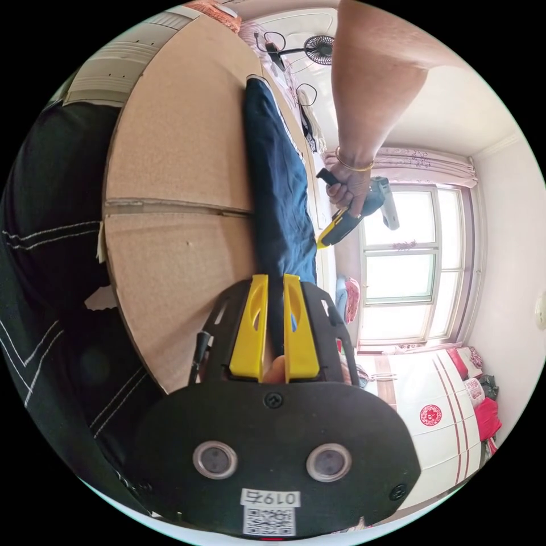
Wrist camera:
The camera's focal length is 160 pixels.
From the viewpoint of this photo, the surface at x=157, y=309 is twelve centimetres away.
The surface at x=377, y=360 has a depth from the camera of three hundred nine centimetres.
Between the surface at x=276, y=265 and the surface at x=208, y=177, the one lying at greater depth is the surface at x=276, y=265.
The image puts the surface at x=193, y=193 at a depth of fourteen centimetres.
The real-world distance between the surface at x=208, y=177 and the surface at x=216, y=204 is approximately three centimetres.
The surface at x=216, y=204 sits deeper in the scene than the surface at x=155, y=285, by six centimetres.
